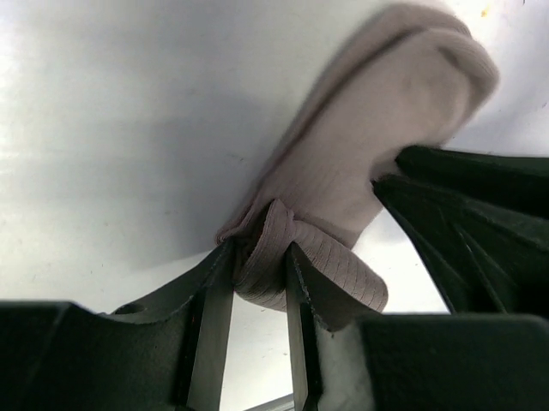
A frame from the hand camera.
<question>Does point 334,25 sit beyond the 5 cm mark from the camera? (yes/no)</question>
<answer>Yes.</answer>
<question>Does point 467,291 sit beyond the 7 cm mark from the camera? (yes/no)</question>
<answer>Yes.</answer>
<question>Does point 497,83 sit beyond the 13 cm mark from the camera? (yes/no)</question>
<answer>Yes.</answer>
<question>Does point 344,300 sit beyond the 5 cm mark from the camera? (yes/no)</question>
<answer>Yes.</answer>
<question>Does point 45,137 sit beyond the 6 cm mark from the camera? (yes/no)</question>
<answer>Yes.</answer>
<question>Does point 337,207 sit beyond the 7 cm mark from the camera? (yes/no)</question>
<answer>Yes.</answer>
